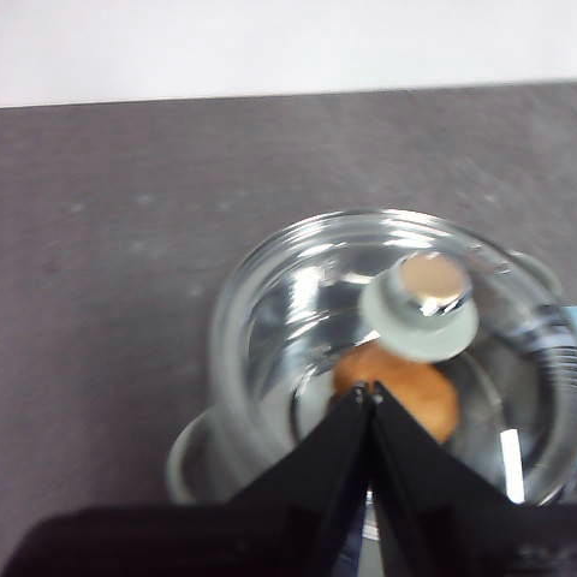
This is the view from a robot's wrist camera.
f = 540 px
Input: Would the gripper still be short of the lid at (293, 309) after advancing 20 cm in the direction it points? (yes/no)
Output: Yes.
Input: Is it a move to the right to line the TCP up with the lid at (293, 309)? (yes/no)
Output: No.
